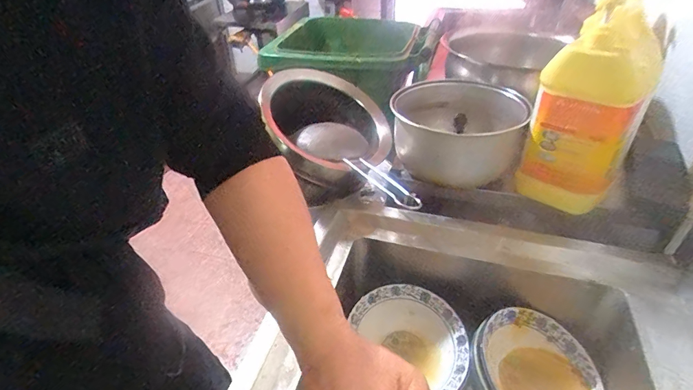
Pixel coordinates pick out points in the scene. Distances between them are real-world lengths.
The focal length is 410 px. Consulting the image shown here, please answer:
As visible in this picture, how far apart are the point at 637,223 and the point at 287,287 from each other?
2.038 ft

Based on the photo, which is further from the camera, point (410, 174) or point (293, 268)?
point (410, 174)

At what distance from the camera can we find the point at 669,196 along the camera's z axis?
667 millimetres

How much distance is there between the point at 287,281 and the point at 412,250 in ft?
1.141

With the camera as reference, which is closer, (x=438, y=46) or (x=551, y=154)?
(x=551, y=154)

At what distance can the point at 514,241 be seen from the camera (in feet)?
2.152

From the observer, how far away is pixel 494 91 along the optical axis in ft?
2.572

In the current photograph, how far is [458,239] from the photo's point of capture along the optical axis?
66.7 cm

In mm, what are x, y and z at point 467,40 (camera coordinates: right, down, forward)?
(351, -449, 1178)

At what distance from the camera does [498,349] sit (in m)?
0.666

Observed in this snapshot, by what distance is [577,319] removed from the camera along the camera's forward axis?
0.664 meters

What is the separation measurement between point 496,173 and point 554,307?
24.2 centimetres

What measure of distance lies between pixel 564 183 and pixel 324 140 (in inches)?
16.82

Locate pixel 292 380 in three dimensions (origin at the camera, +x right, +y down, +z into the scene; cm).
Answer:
(-6.6, 22.7, 49.6)

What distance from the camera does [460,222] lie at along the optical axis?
69.6 centimetres

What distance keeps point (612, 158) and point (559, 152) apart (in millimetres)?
82

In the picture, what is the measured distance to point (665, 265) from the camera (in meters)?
0.637

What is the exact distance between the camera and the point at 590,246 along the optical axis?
0.642 meters

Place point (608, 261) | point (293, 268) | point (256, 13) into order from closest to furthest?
point (293, 268)
point (608, 261)
point (256, 13)

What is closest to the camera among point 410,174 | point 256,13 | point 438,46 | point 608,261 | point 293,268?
point 293,268

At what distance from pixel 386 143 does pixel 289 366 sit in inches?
19.09

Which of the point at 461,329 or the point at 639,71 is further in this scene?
the point at 461,329

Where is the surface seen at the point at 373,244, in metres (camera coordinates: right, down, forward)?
(0.047, 0.086, 0.701)
